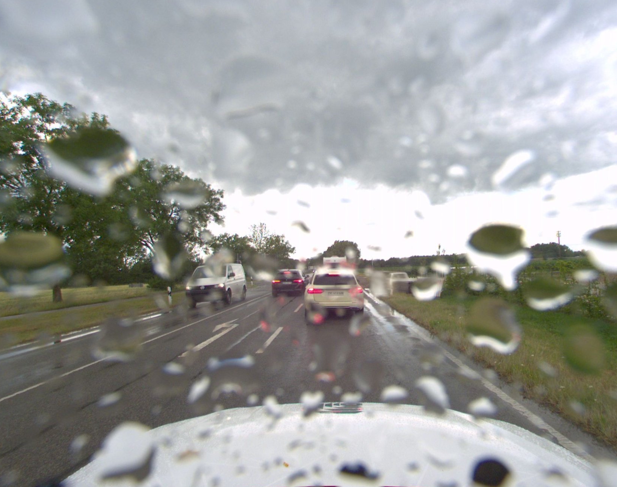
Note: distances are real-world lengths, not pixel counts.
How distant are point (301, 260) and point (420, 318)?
10.4 metres

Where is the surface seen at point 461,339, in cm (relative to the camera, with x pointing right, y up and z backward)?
(291, -180, -667)

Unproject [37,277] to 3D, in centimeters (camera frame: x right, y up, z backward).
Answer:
(-5521, -704, -7735)

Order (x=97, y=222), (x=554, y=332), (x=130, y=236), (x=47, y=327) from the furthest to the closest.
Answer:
(x=130, y=236), (x=97, y=222), (x=47, y=327), (x=554, y=332)

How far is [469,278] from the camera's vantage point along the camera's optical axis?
62.6 ft

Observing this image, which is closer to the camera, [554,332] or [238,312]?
[554,332]

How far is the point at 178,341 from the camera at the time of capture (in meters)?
8.02

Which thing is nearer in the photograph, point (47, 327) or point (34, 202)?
point (47, 327)

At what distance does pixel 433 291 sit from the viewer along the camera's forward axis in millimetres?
19728

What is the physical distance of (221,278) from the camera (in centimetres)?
1745

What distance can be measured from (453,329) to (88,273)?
86833mm

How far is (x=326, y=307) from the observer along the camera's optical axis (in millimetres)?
10343

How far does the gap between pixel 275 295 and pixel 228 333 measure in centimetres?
1082

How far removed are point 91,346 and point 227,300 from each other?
903 centimetres

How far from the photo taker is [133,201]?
32.8 meters

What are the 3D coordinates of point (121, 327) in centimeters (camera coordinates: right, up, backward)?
(-559, -252, -1116)

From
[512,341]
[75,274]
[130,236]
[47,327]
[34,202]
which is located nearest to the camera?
[512,341]

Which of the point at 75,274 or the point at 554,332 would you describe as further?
the point at 75,274

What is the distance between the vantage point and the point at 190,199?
35.0 metres

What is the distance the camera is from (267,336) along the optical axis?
8156 mm

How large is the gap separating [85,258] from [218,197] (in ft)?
195

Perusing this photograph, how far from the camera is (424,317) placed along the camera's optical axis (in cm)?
956

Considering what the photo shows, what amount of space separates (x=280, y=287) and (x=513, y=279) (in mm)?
11083
